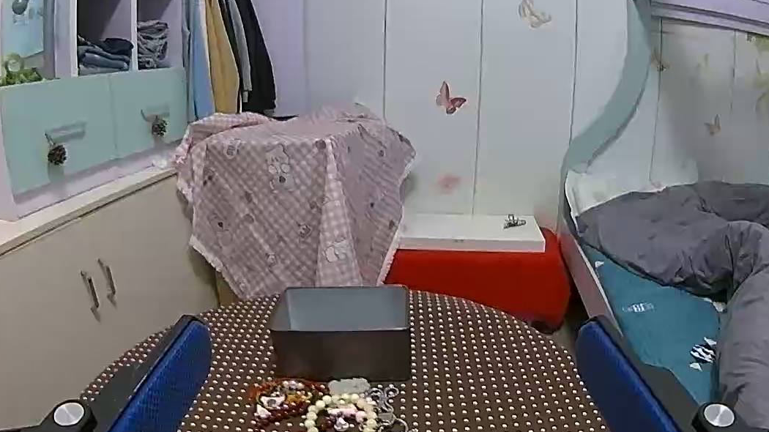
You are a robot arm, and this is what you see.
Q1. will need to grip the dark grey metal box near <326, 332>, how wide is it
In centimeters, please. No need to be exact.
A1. 14 centimeters

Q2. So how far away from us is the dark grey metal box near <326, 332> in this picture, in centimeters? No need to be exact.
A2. 43 centimeters

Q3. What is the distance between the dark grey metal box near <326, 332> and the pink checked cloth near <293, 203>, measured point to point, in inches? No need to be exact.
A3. 33 inches

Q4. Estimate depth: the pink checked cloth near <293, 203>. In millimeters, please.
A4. 1234 millimeters

